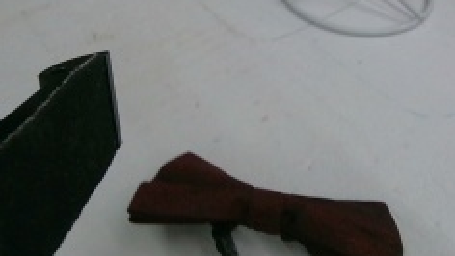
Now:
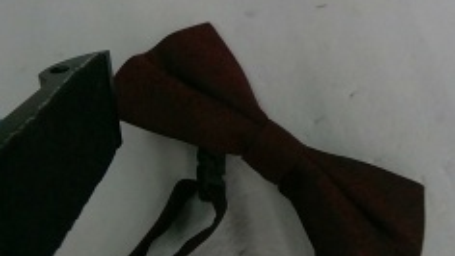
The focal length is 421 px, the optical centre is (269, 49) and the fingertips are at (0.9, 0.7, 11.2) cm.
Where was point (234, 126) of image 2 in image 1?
[232, 195]
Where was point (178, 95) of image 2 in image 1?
[186, 190]
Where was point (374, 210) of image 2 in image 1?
[355, 221]
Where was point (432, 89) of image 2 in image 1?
[363, 144]
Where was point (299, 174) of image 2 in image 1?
[292, 211]
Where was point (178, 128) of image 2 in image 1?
[189, 211]
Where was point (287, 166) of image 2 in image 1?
[281, 208]
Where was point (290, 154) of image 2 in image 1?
[279, 203]
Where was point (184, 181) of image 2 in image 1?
out of view
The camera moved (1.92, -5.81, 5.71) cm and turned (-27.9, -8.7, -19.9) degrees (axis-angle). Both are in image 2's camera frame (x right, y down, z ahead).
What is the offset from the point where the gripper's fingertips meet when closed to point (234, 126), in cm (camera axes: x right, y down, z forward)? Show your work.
Match in image 1: (232, 195)
Lens distortion: small
Without the rotation = (232, 195) rotated by (27.9, 8.7, 19.9) degrees = (286, -22)
Parallax in y = -22 - 126 = -148 px
Pixels from centre = -22 - 49 = -71 px
Depth = (focal length * move down - pixels from centre * move ahead) / parallax = (421 * (-5.81) - (-71) * 5.71) / (-148) = (-2446.01 - (-405.41)) / (-148) = -2040.6 / (-148) = 13.8 cm
Right of the camera = (x - centre x) * depth / focal length = (234 - 269) * 13.8 / 421 = -1.1 cm
Down from the camera = (y - centre y) * depth / focal length = (126 - 49) * 13.8 / 421 = 2.5 cm
Offset = (right, down, depth) - fingertips = (-1.1, 2.5, 13.8) - (0.9, 0.7, 11.2) = (-2.0, 1.8, 2.6) cm
Is that point where the fingertips would close? no
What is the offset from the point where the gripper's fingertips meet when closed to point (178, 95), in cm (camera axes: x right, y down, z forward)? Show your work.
Match in image 1: (186, 190)
Lens distortion: small
Without the rotation = (186, 190) rotated by (27.9, 8.7, 19.9) degrees = (246, -42)
Parallax in y = -42 - 95 = -137 px
Pixels from centre = -42 - 49 = -91 px
Depth = (focal length * move down - pixels from centre * move ahead) / parallax = (421 * (-5.81) - (-91) * 5.71) / (-137) = (-2446.01 - (-519.61)) / (-137) = -1926.4 / (-137) = 14.1 cm
Right of the camera = (x - centre x) * depth / focal length = (178 - 269) * 14.1 / 421 = -3.0 cm
Down from the camera = (y - centre y) * depth / focal length = (95 - 49) * 14.1 / 421 = 1.5 cm
Offset = (right, down, depth) - fingertips = (-3.0, 1.5, 14.1) - (0.9, 0.7, 11.2) = (-3.9, 0.8, 2.9) cm
Is that point where the fingertips would close? no
